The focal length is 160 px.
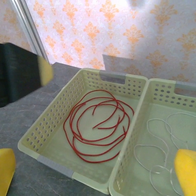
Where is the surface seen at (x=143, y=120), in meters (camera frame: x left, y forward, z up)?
(-0.118, 0.417, -0.059)

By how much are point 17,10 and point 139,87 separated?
20.66 inches

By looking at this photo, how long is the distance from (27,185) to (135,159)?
0.808ft

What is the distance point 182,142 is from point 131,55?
27.6cm

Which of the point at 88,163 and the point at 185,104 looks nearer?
the point at 88,163

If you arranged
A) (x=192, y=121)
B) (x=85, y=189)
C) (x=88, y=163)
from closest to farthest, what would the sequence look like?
(x=85, y=189) < (x=88, y=163) < (x=192, y=121)

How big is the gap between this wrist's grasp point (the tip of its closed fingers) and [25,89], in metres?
0.112

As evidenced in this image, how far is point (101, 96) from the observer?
1.665 feet

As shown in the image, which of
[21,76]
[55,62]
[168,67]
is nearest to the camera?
[21,76]

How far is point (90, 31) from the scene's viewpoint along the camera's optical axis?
512 mm

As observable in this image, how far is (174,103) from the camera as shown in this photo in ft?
1.392

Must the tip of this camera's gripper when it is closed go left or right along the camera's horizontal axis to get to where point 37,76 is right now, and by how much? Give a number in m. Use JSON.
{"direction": "left", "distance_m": 0.066}

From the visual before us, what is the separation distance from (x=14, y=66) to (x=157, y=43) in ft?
1.239

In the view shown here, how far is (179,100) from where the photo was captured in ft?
1.360

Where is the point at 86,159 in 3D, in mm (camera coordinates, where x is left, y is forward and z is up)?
(27, 369, -142)

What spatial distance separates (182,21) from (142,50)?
0.123m

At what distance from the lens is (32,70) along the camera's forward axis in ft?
0.563

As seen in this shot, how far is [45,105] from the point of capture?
1.710 feet

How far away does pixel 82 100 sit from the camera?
1.659 feet

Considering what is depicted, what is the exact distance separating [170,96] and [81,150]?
265 mm

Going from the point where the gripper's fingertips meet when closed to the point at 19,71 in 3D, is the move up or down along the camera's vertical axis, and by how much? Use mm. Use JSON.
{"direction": "up", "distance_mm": 61}

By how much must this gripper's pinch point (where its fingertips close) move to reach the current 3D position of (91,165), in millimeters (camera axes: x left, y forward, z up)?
(13, 264, -117)

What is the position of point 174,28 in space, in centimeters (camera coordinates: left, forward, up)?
(-18.2, 38.0, 16.5)

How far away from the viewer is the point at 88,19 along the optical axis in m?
0.487

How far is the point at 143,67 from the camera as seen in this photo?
1.625 ft

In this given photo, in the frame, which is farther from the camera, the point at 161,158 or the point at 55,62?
the point at 55,62

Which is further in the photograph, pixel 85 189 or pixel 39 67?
pixel 85 189
